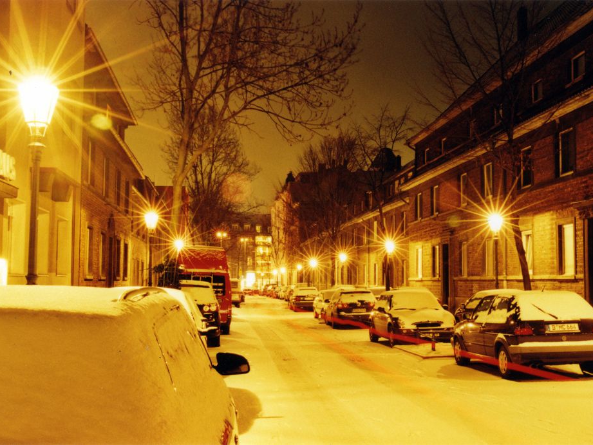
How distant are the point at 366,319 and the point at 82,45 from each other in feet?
49.0

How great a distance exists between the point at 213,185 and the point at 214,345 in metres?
23.8

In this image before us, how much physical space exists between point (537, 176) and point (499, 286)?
19.6 ft

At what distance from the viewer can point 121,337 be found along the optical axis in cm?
231

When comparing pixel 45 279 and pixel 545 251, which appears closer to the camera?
pixel 45 279

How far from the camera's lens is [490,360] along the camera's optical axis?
12.0 metres

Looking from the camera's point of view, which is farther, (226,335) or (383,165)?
(383,165)

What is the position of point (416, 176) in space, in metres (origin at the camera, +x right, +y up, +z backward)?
(7.56, 2.91, -39.37)

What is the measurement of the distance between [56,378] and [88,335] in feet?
0.58

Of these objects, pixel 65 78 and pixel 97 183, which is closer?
pixel 65 78

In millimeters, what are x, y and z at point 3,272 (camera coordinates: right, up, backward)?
(-5991, -1014, -12951)

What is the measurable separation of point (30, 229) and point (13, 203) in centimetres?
697

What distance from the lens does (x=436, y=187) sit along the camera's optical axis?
37.2m

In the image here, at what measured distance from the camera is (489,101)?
844 inches

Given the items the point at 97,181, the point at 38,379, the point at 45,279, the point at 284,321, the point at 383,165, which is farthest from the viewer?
the point at 383,165

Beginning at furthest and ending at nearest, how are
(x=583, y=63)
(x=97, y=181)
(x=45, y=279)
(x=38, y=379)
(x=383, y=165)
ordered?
1. (x=383, y=165)
2. (x=97, y=181)
3. (x=583, y=63)
4. (x=45, y=279)
5. (x=38, y=379)

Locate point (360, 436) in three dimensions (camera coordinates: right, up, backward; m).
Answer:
(0.70, -2.34, -6.86)

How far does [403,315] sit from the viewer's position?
703 inches

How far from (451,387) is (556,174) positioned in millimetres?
14857

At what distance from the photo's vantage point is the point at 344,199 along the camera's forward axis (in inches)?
1856

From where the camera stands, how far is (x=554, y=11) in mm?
25746

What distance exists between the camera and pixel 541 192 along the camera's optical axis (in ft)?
78.1

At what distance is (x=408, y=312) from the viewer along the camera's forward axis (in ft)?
59.0
